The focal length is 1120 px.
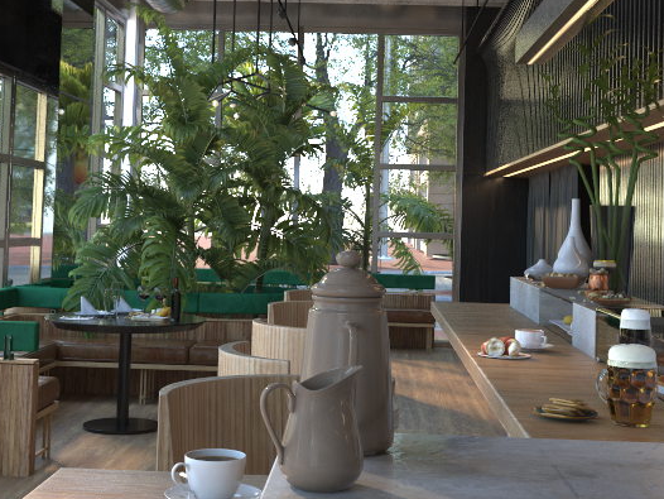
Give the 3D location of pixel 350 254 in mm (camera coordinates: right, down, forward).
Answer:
(22, 5, 1333)

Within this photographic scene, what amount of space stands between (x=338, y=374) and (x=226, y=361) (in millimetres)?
1793

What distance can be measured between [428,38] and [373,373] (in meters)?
12.4

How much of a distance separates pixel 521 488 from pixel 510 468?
0.09 m

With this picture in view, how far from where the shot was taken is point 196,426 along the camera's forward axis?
2400 mm

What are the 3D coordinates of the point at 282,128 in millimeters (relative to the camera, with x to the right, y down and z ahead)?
(-429, -1039, 9528)

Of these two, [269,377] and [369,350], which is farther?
[269,377]

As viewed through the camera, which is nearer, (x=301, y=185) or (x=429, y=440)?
(x=429, y=440)

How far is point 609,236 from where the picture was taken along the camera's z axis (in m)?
4.99

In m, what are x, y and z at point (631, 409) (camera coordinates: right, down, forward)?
(0.63, 0.33, 2.39)

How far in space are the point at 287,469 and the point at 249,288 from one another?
9206 mm

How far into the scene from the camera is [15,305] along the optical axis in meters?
9.18

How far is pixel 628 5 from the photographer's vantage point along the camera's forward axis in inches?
231

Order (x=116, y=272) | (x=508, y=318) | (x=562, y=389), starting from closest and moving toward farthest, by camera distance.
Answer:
(x=562, y=389) → (x=508, y=318) → (x=116, y=272)

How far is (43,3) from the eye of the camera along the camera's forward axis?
9250mm

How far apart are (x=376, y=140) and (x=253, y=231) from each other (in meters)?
4.30

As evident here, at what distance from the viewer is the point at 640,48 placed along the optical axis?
558cm

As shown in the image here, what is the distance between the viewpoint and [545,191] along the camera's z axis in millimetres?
11465

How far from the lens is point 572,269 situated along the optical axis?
4901 mm

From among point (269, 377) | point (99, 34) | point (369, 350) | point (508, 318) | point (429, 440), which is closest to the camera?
point (369, 350)

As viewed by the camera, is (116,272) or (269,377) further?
(116,272)

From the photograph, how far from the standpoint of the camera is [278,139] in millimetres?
9692

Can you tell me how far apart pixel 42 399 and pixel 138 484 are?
4954 mm
